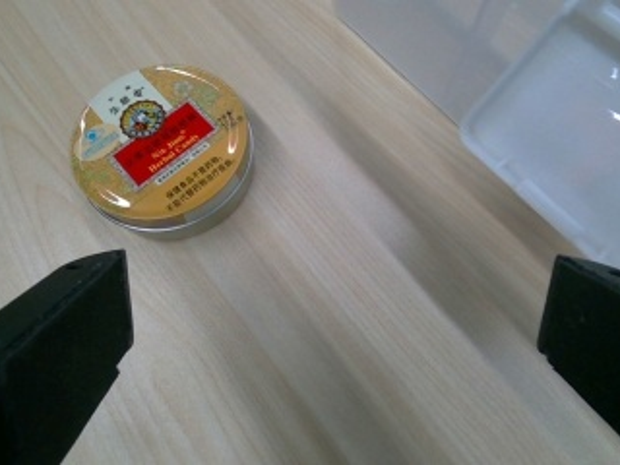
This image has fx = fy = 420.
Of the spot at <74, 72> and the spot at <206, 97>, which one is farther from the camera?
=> spot at <74, 72>
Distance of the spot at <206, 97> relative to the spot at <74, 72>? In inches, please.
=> 3.4
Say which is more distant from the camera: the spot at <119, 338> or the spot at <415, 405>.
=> spot at <415, 405>
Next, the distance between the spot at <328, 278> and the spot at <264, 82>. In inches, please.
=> 3.9
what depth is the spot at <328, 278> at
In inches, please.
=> 6.5
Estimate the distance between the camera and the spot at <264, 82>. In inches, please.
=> 7.8
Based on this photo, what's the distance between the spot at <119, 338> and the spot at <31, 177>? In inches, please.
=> 5.5
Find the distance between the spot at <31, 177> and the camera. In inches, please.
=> 7.2
